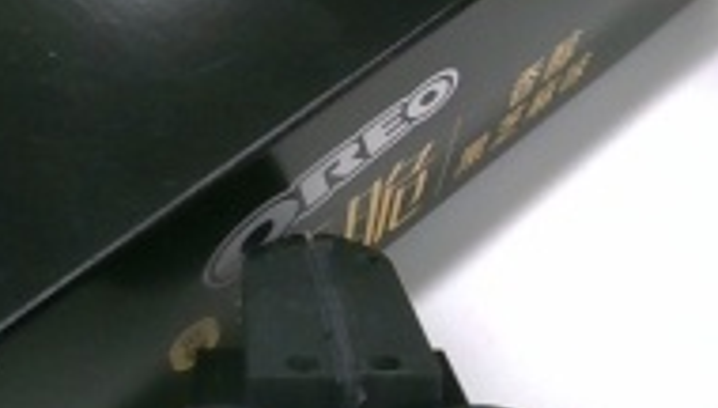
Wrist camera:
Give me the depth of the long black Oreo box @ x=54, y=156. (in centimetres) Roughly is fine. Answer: 8 centimetres
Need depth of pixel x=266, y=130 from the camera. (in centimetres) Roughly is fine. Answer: 8 centimetres
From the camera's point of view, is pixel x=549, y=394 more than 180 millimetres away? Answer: no
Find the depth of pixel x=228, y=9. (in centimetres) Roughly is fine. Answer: 9 centimetres
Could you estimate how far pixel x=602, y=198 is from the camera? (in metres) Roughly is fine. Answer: 0.15 metres
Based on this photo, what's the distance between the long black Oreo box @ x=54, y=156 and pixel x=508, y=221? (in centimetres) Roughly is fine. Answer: 9 centimetres
